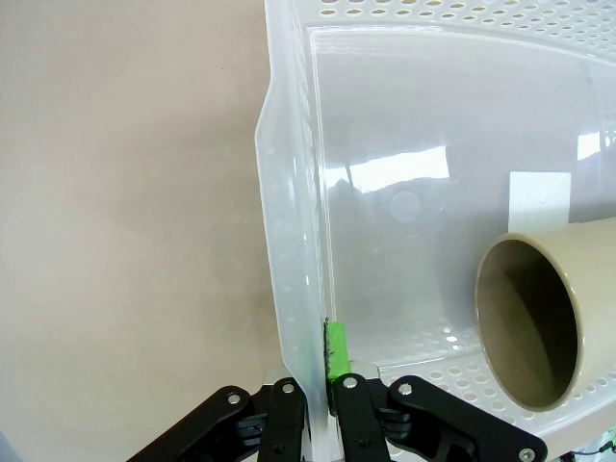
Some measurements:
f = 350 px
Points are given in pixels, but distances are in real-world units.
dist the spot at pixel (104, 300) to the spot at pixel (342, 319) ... 0.148 metres
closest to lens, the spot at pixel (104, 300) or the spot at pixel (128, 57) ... The spot at pixel (128, 57)
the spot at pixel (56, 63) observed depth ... 0.153 metres
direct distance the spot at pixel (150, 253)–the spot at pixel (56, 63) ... 0.135 metres
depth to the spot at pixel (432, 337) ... 0.195 metres
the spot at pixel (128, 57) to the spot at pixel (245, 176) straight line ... 0.096 metres
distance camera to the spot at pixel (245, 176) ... 0.172 metres
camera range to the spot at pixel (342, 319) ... 0.190 metres
